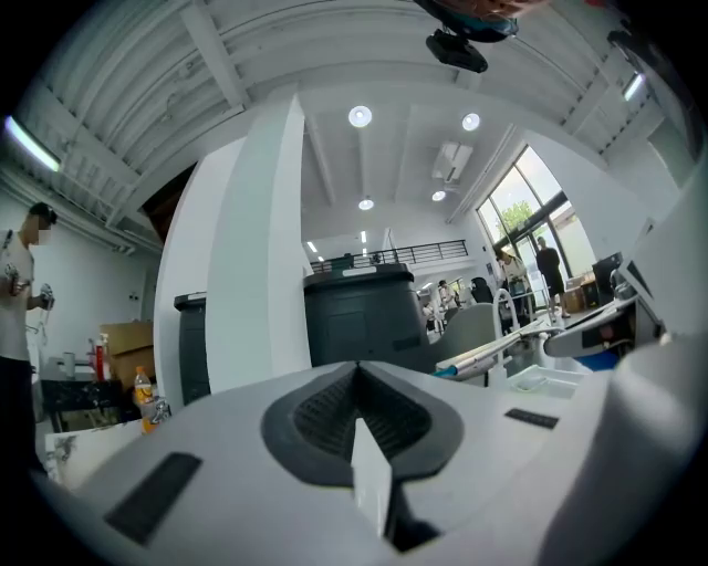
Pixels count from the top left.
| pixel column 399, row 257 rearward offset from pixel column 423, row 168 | 1.6 m |
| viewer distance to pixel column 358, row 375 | 0.1 m |
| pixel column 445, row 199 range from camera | 6.1 m |
